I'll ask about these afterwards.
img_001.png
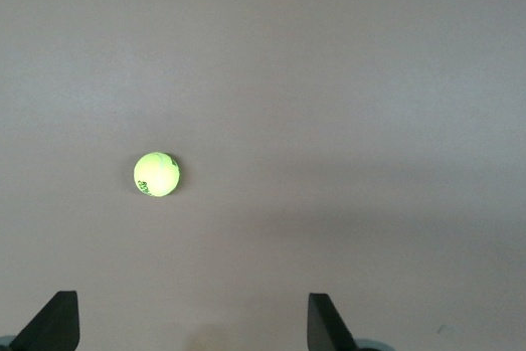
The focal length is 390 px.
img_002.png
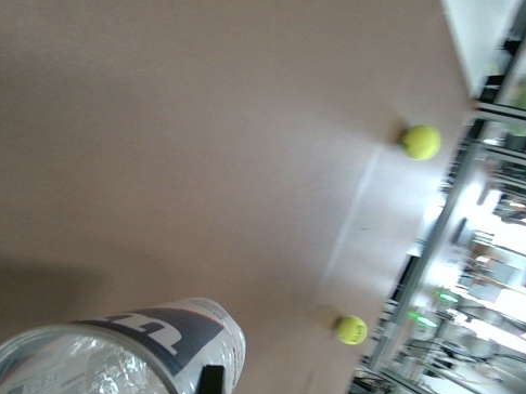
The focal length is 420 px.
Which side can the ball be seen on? Right
